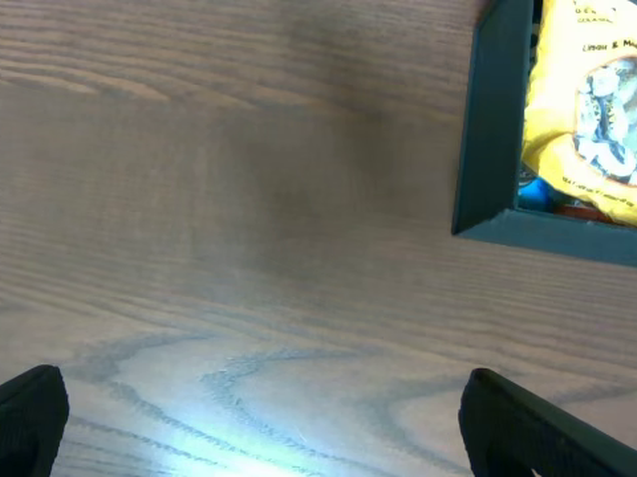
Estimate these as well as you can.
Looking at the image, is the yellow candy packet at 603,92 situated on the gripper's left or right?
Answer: Right.
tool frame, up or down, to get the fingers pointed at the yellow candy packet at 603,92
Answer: Up.
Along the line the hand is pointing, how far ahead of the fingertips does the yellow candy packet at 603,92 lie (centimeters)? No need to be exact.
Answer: Roughly 20 cm.
